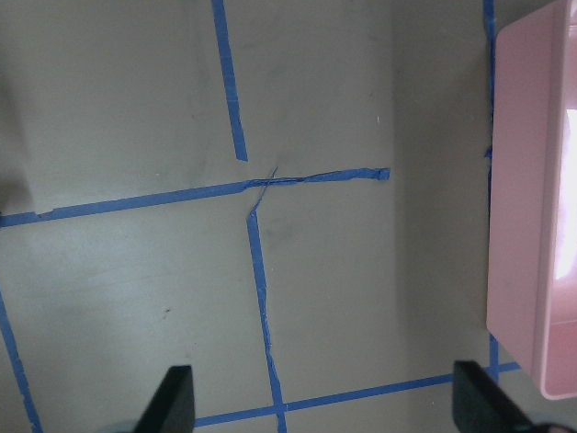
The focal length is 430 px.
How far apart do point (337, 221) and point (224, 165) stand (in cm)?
11.7

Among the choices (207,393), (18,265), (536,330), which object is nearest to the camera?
(536,330)

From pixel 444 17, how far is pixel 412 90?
0.067 meters

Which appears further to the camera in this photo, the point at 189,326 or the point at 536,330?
the point at 189,326

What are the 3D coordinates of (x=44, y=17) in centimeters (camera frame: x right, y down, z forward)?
(-19.8, -16.1, 34.5)

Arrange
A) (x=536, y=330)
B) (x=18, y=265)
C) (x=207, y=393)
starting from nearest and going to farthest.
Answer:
(x=536, y=330) → (x=18, y=265) → (x=207, y=393)

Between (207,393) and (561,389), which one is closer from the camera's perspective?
(561,389)

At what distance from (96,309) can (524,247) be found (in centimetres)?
38.8

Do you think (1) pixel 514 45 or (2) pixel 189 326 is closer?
(1) pixel 514 45

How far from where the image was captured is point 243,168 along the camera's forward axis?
38.6cm

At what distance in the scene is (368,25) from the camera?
1.211 ft

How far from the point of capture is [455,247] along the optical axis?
1.384ft

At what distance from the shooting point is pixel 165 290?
40.4cm

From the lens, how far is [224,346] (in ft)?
1.383

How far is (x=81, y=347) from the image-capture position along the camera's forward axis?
408 mm

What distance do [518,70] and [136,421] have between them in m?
0.482

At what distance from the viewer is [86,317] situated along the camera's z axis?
402 mm

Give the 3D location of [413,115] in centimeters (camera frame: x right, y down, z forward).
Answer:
(11.4, -9.2, 39.0)

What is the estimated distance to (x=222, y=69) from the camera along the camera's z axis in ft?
1.200

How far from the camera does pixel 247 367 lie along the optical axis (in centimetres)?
42.9

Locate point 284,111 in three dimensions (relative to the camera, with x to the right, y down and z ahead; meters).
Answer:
(-0.004, -0.093, 0.378)

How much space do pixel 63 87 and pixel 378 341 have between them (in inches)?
14.76

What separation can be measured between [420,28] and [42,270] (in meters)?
0.402
